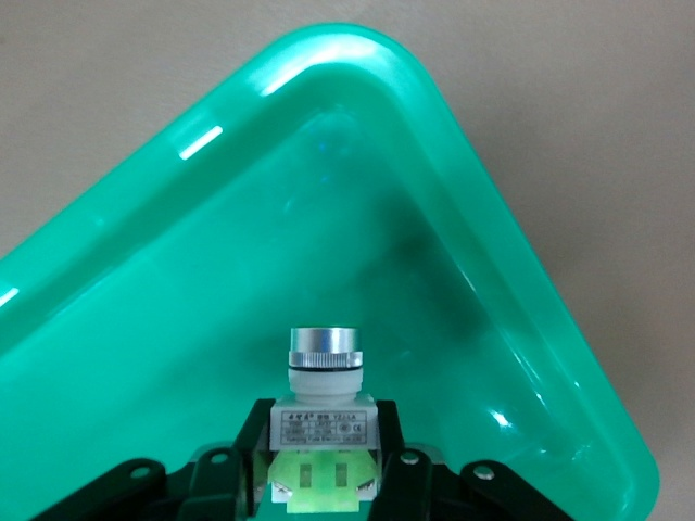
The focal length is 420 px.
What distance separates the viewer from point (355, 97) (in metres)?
0.152

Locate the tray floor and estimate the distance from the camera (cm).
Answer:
(391, 244), 18.1 cm

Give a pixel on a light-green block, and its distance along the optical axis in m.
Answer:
(323,498), 0.131 m

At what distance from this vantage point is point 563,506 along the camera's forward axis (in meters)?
0.212

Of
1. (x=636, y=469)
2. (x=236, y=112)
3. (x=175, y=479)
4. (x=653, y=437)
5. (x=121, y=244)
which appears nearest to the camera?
(x=175, y=479)

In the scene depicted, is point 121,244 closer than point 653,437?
Yes

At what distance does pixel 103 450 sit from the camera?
20.9 cm

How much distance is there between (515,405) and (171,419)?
17.0 cm

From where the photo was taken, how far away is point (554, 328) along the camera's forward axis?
0.163 m

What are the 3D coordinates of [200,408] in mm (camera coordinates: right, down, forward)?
(-73, 70, 203)

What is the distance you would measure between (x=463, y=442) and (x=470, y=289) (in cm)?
8.5

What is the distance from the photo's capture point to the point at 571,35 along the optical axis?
157 mm

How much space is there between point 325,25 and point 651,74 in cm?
12.8

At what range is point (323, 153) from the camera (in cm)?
16.8

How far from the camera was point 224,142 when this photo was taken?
0.481ft

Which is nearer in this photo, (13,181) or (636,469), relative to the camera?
(13,181)

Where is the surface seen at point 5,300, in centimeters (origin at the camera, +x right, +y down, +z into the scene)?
(-13.2, 1.3, 16.0)

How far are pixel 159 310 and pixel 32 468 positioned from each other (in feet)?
0.372

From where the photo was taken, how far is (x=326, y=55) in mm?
136
